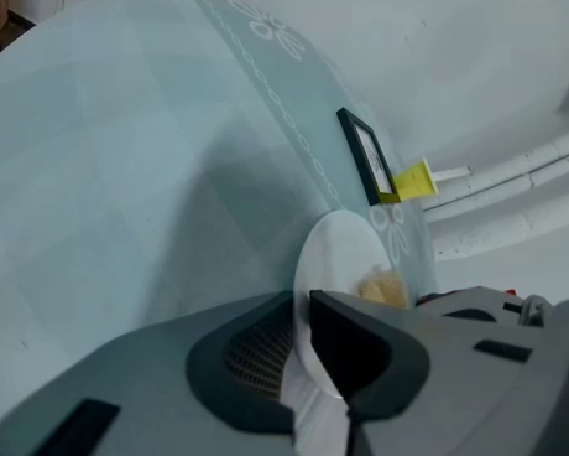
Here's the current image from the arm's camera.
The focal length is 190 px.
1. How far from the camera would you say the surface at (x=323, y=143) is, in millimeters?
about 190 millimeters
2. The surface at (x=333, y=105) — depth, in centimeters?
about 24.6 centimeters
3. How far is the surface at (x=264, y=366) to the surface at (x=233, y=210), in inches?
about 3.2 inches
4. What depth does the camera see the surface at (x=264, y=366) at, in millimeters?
about 82 millimeters
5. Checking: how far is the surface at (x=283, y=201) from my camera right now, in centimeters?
about 13.0 centimeters
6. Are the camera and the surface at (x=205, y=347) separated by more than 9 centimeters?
no
